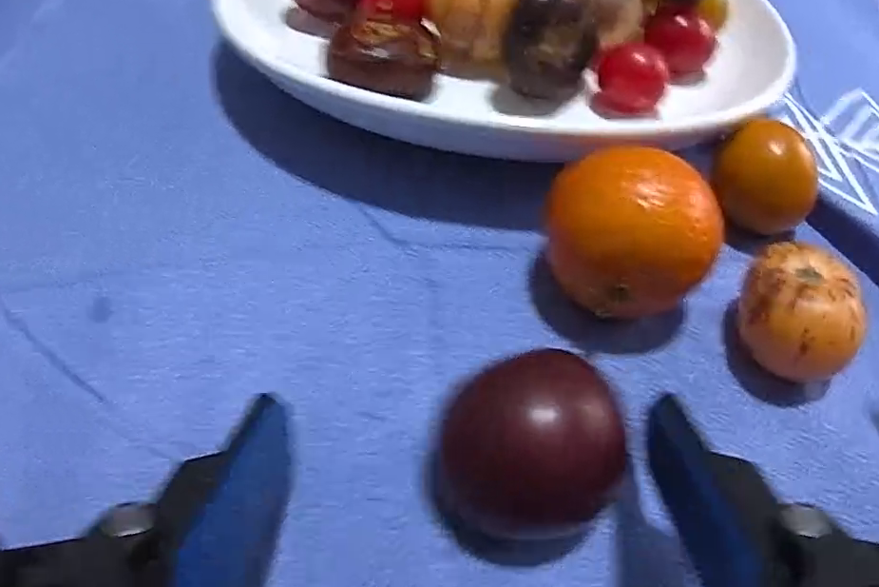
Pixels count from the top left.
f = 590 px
The smaller orange fruit at (764, 174) is fixed in place. Closer to the camera or farther from it: which way does the dark purple fruit at (532, 443) have to go to reach it?
=> farther
In comparison with the smaller orange fruit at (764, 174), is the dark purple fruit at (532, 443) positioned left or right in the photo?
=> left
Regarding the picture, is the streaked orange fruit at (801, 308) down or up from the dark purple fruit at (532, 443)?
=> up
Given that the dark purple fruit at (532, 443) won't move, must the streaked orange fruit at (801, 308) go left or right to reach it?
=> left
Direction in the image for moving the smaller orange fruit at (764, 174) to the streaked orange fruit at (801, 308)? Answer up or down.
=> down
Does the dark purple fruit at (532, 443) have a width below 1.5 cm? Yes or no?
=> no
